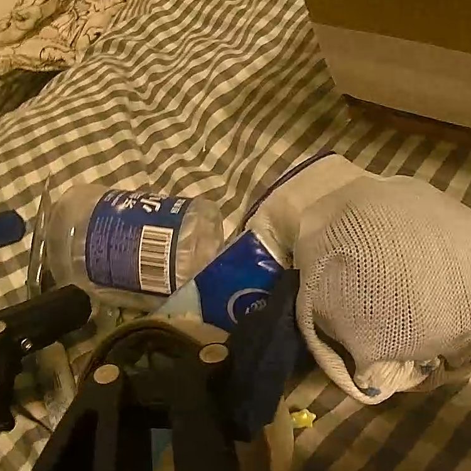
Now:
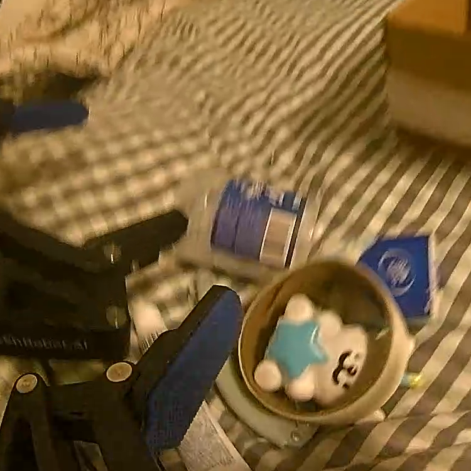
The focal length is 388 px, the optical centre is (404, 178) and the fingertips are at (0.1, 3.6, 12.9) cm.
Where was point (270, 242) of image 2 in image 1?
[148, 268]
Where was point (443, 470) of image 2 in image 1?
out of view
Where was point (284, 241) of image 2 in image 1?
[162, 265]
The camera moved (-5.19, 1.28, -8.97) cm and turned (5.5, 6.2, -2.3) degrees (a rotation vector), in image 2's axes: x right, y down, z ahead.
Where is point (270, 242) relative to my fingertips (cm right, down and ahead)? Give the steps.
Match in image 1: (148, 268)
Lens distortion: too large to triangulate
Estimated depth ≈ 21.0 cm
Right of the camera ≈ -7.6 cm
Down from the camera ≈ 3.6 cm
Offset = (right, down, depth) - fingertips = (-7.6, 3.6, 21.0) - (0.1, 3.6, 12.9) = (-7.7, 0.0, 8.1) cm
Between the fingers? no
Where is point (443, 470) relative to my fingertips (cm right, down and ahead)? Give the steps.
Match in image 1: out of view, so can't triangulate
Estimated depth ≈ 13.1 cm
Right of the camera ≈ 1.7 cm
Down from the camera ≈ 12.5 cm
Offset = (right, down, depth) - fingertips = (1.7, 12.5, 13.1) - (0.1, 3.6, 12.9) = (1.6, 8.9, 0.2) cm
Between the fingers? no
